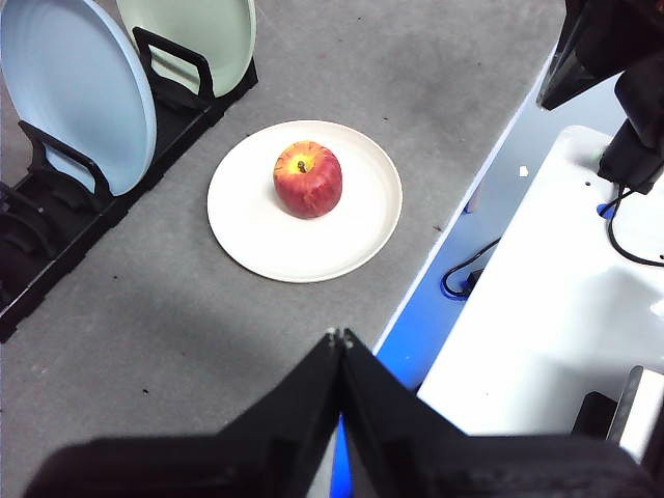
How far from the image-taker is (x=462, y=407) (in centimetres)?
41.0

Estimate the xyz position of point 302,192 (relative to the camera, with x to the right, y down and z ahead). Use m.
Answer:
(-0.036, -0.056, 0.459)

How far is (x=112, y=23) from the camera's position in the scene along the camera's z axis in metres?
0.397

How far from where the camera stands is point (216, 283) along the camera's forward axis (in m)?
0.468

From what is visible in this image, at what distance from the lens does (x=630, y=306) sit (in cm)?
45.2

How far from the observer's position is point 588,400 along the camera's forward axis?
0.412m

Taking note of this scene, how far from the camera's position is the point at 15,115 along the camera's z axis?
1.890ft

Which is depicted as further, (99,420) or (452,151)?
(452,151)

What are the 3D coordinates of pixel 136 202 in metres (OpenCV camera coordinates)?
(-0.221, -0.051, 0.515)

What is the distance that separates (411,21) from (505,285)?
0.401 meters

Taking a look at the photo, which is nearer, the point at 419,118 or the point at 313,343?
the point at 313,343

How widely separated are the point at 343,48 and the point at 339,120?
12.7 cm

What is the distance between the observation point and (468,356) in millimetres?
432

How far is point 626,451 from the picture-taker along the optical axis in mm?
56

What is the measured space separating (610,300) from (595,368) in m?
0.072

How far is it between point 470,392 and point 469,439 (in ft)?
1.269

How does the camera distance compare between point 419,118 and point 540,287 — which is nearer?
point 540,287

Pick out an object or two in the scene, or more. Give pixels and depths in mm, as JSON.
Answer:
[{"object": "red apple", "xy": [308, 180], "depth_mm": 456}, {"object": "black plate rack", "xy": [62, 239], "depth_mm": 465}, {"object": "blue plate", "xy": [73, 87], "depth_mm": 474}, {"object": "cream yellow plate", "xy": [250, 233], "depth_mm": 492}, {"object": "pale green plate", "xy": [198, 31], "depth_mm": 540}]
